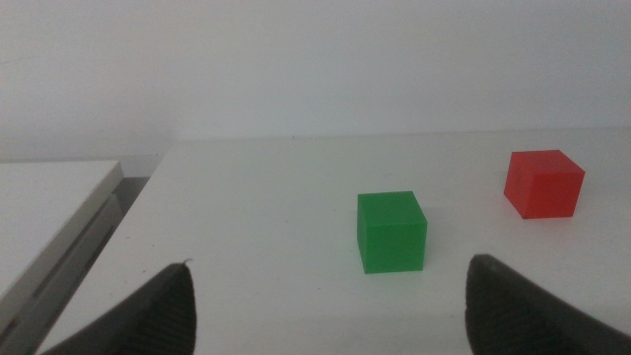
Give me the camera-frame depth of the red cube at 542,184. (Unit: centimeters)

About 42.4 centimetres

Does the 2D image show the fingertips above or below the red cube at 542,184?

Below

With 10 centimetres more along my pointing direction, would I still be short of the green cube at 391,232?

Yes

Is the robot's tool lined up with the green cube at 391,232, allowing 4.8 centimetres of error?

No

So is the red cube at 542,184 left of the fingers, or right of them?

Right

